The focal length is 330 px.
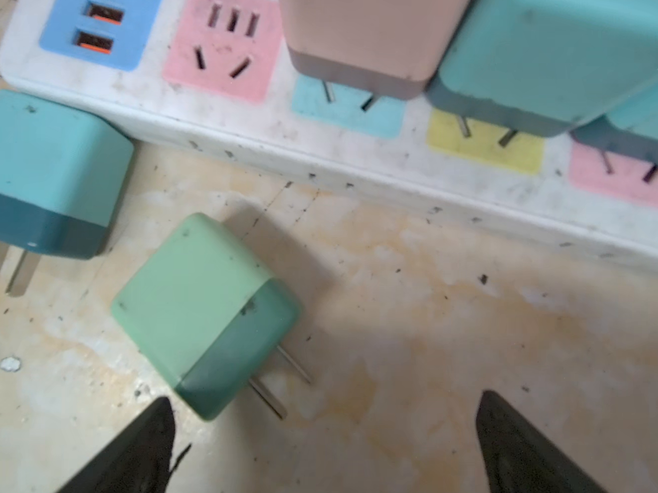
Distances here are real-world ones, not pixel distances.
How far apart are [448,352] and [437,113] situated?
7.8 centimetres

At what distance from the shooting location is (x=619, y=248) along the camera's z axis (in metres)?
0.108

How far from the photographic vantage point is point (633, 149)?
9.7 cm

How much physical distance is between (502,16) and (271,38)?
69 millimetres

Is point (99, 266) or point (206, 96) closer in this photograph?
point (206, 96)

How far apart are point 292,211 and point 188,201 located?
0.135 feet

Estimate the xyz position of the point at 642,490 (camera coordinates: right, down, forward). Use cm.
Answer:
(10.6, 7.7, 12.1)

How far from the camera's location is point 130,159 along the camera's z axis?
0.125m

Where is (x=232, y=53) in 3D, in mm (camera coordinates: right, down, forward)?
(-31, -58, 103)

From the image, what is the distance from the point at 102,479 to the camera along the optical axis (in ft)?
0.229

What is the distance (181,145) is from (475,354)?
12.8 cm

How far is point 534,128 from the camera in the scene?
0.319 ft

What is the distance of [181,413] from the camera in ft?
0.398

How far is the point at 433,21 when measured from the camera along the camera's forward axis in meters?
0.070

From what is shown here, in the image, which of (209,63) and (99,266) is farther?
(99,266)

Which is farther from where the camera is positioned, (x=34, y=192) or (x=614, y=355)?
(x=614, y=355)

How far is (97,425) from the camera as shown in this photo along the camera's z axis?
4.73 inches

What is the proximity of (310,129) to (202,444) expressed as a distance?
108 millimetres

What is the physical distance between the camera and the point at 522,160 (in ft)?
0.336

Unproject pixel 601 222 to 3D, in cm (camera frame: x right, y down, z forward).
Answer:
(8.2, -0.7, 10.3)

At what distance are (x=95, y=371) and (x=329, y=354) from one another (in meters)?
0.086
